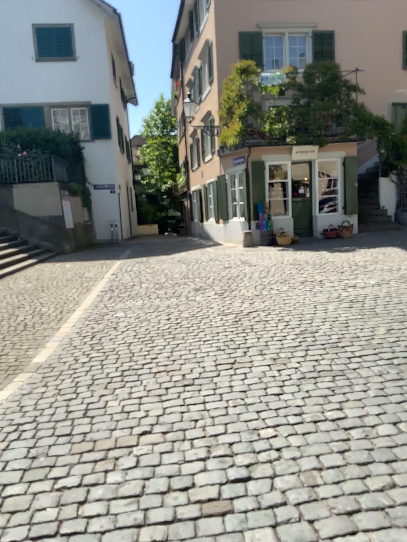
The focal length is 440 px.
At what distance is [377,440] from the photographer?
271cm

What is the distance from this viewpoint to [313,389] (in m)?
3.50

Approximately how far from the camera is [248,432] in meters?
2.95

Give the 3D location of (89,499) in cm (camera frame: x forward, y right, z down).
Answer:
(240, -62, 124)

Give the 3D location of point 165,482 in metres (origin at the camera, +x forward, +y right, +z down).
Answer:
(2.49, -0.22, 1.20)

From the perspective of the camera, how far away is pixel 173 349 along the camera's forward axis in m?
4.69

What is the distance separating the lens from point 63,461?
2793 millimetres

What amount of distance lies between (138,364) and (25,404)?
109 cm

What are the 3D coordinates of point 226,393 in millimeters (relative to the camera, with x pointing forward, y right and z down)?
(3566, 180, 999)

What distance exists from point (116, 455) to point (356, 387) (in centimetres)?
187

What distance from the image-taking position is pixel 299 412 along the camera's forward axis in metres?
3.15

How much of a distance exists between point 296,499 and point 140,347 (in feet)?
9.31

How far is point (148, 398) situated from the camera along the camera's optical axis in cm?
359

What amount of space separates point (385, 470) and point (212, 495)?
3.13ft

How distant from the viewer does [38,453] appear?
2.94m

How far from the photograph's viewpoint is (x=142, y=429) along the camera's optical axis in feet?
10.1
